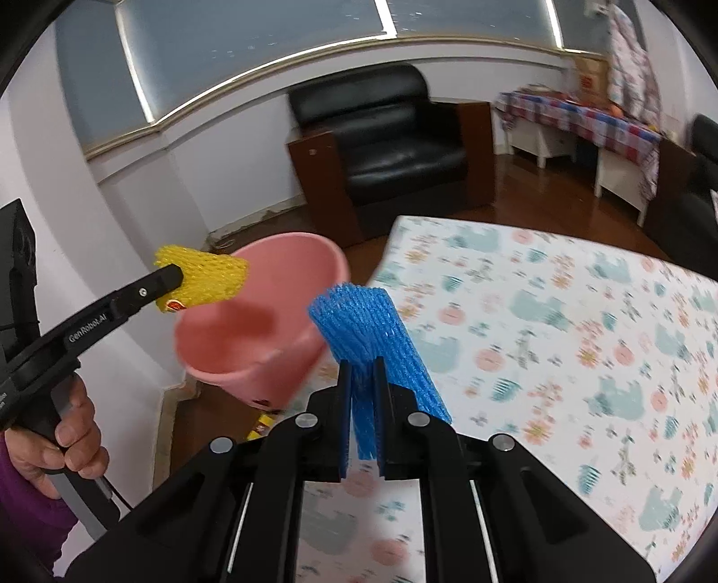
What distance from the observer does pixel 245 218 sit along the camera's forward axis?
178.5cm

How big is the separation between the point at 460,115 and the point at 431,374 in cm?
113.1

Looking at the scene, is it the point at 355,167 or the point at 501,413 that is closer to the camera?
the point at 501,413

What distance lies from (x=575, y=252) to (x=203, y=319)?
0.48m

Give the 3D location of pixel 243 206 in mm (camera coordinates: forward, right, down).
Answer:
(1731, -815, -621)

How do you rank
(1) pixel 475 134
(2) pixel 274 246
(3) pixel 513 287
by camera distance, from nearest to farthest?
(3) pixel 513 287, (2) pixel 274 246, (1) pixel 475 134

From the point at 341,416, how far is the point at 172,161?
78.15 inches

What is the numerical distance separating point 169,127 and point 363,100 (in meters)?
1.21

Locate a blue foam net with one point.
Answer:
(373,332)

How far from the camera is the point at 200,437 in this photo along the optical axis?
0.71 m

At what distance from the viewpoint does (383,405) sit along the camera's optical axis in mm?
86

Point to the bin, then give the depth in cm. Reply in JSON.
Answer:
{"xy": [251, 332], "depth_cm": 40.6}

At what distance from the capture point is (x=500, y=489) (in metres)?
0.05

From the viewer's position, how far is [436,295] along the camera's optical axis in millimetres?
271

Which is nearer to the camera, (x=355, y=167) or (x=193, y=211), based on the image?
(x=355, y=167)

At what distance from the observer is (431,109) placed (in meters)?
1.11

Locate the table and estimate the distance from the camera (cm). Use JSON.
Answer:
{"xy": [561, 314], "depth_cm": 21.3}

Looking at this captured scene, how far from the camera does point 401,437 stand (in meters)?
0.07

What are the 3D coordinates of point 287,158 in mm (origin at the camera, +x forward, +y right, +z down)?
(1587, -473, -887)

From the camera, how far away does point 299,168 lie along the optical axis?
96.7cm
